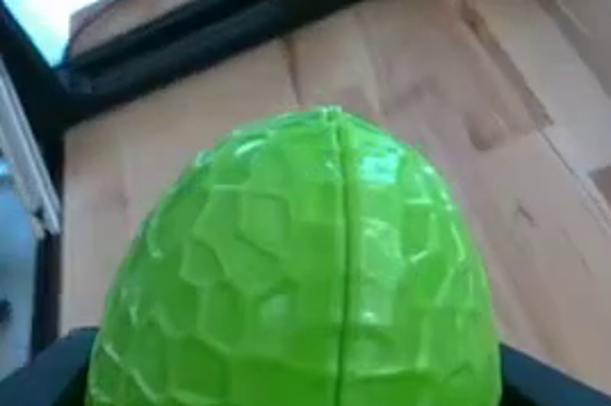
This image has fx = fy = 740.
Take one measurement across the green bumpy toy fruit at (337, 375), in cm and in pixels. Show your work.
Actual span ≈ 4.5 cm
Edge pixels: (90, 375), (498, 375)
Span in pixels = 498 - 90 = 408 px
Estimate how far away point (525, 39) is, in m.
0.471
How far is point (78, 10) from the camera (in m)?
0.740
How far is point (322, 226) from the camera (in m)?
0.073
